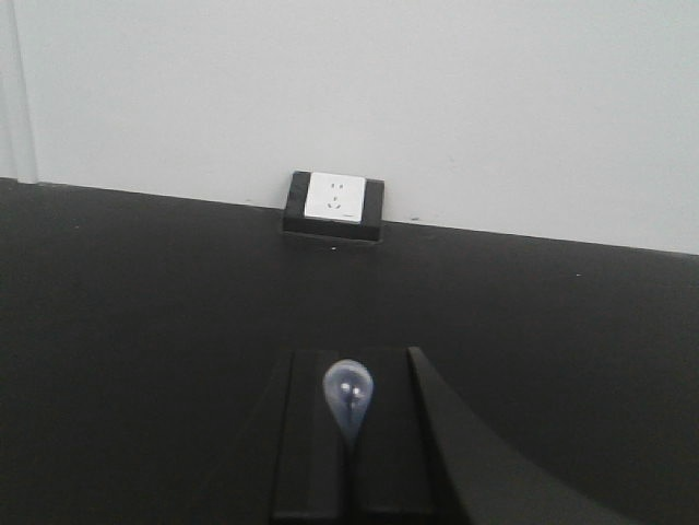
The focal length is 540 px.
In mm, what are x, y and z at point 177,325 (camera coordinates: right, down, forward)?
(-174, 82, 550)

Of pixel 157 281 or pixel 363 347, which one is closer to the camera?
pixel 363 347

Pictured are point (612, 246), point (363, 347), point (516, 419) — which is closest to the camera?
point (516, 419)

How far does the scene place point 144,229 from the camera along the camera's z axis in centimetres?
75.4

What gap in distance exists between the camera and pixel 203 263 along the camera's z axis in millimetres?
681

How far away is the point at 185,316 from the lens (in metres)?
0.568

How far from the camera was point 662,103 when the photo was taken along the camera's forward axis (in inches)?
30.17

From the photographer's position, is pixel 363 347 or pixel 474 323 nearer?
pixel 363 347

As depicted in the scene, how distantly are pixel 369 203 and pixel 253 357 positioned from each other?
35.8cm

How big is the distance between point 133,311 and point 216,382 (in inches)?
5.88

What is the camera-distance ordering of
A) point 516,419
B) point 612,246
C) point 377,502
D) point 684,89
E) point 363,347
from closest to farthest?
point 377,502 < point 516,419 < point 363,347 < point 684,89 < point 612,246

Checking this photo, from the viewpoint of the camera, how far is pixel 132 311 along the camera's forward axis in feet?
1.861

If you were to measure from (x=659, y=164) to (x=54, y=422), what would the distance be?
82.4 centimetres

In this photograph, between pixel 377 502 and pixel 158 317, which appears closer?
pixel 377 502

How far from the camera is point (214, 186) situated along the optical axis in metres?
0.863

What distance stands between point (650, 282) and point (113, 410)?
0.683 meters

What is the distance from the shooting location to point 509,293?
0.681 meters

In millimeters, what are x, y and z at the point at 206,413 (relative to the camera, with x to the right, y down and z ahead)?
(-115, 138, 441)

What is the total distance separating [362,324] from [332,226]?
9.19 inches

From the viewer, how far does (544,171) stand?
81.8 centimetres

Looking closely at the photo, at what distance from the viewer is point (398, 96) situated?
2.584 feet

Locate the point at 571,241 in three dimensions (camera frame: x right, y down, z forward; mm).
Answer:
(352, -6, 856)
